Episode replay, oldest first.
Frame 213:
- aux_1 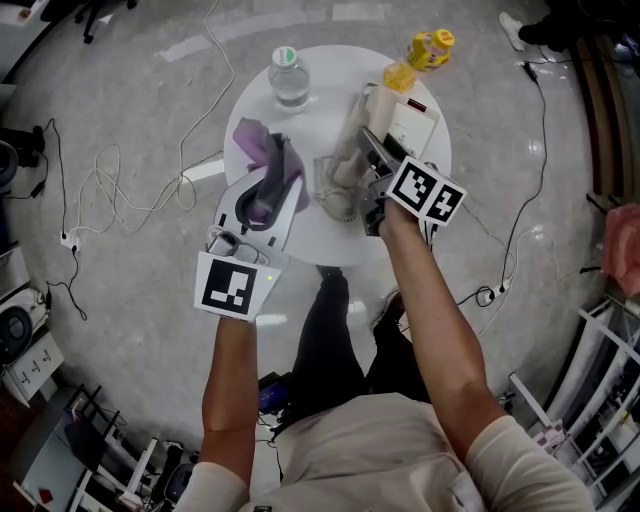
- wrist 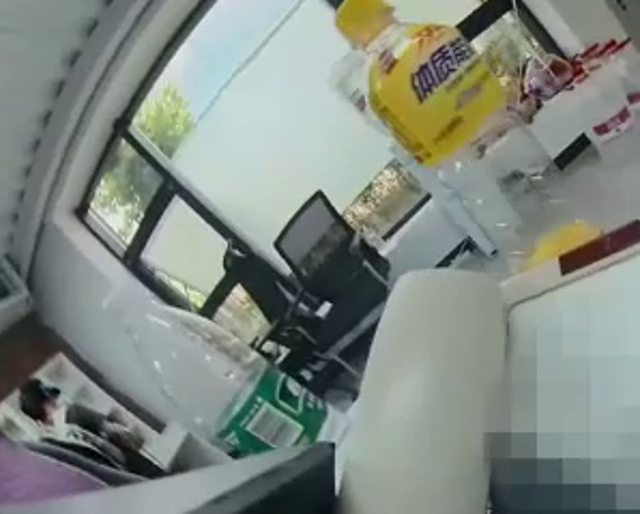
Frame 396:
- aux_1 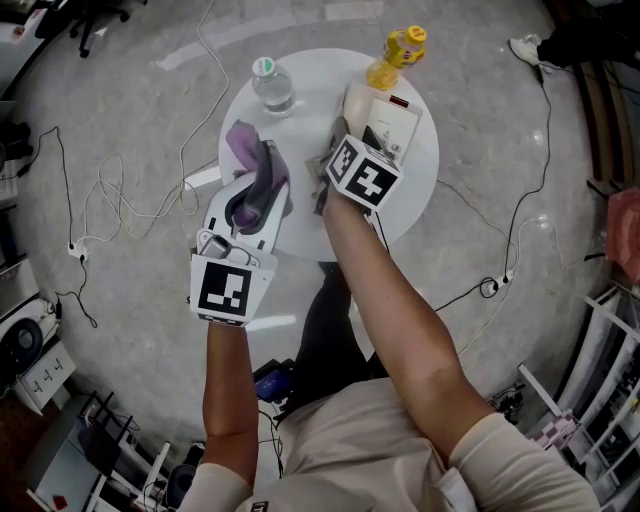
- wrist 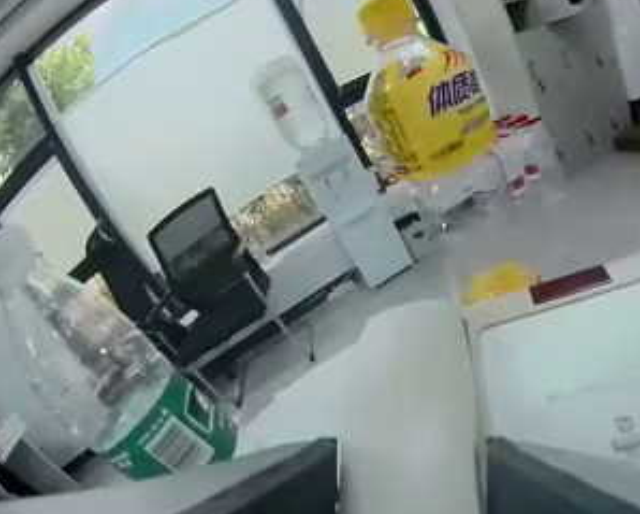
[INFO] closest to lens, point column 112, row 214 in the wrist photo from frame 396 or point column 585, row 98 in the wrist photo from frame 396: Point column 585, row 98 in the wrist photo from frame 396.
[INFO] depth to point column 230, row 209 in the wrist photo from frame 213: 2.6 meters.
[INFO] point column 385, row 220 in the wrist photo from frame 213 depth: 2.4 meters.
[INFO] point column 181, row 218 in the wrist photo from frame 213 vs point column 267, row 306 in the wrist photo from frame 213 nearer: Point column 267, row 306 in the wrist photo from frame 213.
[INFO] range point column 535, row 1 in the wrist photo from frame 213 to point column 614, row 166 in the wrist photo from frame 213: 1.2 meters.
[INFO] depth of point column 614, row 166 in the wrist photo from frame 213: 1.2 meters.
